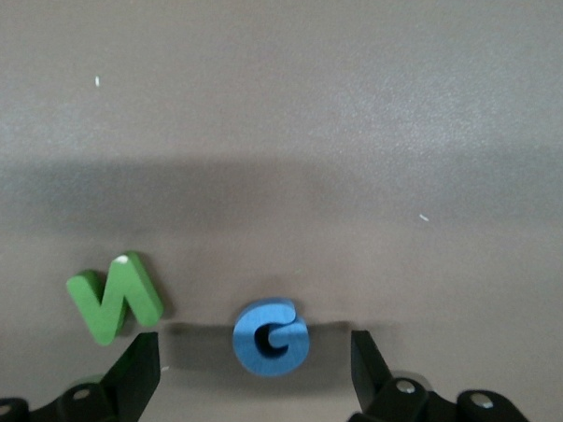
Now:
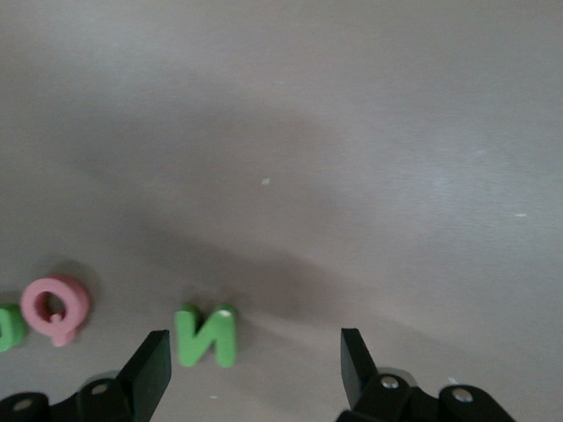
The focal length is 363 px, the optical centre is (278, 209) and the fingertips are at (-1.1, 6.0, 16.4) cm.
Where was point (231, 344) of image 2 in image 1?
[146, 294]
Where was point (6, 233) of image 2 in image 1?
out of view
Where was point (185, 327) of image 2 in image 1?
[84, 297]
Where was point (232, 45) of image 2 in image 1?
out of view
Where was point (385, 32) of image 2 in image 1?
out of view
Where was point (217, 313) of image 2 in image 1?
[114, 263]
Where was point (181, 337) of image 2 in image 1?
[84, 310]
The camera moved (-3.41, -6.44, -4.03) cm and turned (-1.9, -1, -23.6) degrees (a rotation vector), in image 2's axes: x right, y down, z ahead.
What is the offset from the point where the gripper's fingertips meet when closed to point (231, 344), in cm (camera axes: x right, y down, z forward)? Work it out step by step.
Same point in image 1: (146, 294)
Lens distortion: small
Corrected for the turn = (146, 294) rotated by (1.9, 1, 23.6) degrees = (133, 223)
Disparity in y = 223 − 344 = -121 px
Pixels from centre = 223 − 209 = 14 px
Depth = (focal length × move down − pixels from centre × move ahead) ÷ disparity = (363 × (-6.44) − 14 × (-4.03)) ÷ (-121) = (-2337.72 − (-56.42)) ÷ (-121) = -2281.3 ÷ (-121) = 18.9 cm
Right of the camera = (x − centre x) × depth ÷ focal length = (231 − 278) × 18.9 ÷ 363 = -2.4 cm
Down from the camera = (y − centre y) × depth ÷ focal length = (344 − 209) × 18.9 ÷ 363 = 7.0 cm
Offset = (right, down, depth) − fingertips = (-2.4, 7.0, 18.9) − (-1.1, 6.0, 16.4) = (-1.3, 1.0, 2.5) cm
If I closed now, would that point be between the fingertips? no
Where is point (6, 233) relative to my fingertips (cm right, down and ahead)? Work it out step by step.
Same point in image 1: out of view, so can't triangulate
Estimated depth ≈ 19.5 cm
Right of the camera ≈ -14.9 cm
Down from the camera ≈ 1.3 cm
Offset = (right, down, depth) − fingertips = (-14.9, 1.3, 19.5) − (-1.1, 6.0, 16.4) = (-13.8, -4.7, 3.1) cm
If I closed now, would that point be between the fingertips? no
